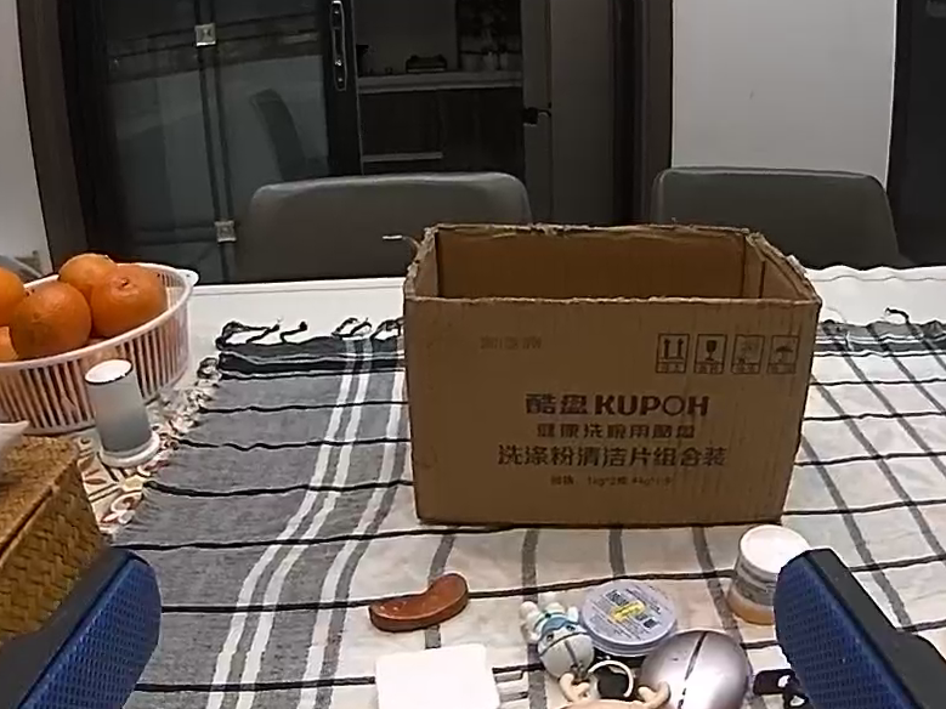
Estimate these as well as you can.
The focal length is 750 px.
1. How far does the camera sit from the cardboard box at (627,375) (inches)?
15 inches
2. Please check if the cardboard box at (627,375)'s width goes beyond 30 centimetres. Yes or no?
No
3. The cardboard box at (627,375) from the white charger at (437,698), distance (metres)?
0.19 metres
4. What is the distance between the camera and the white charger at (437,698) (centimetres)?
30 centimetres
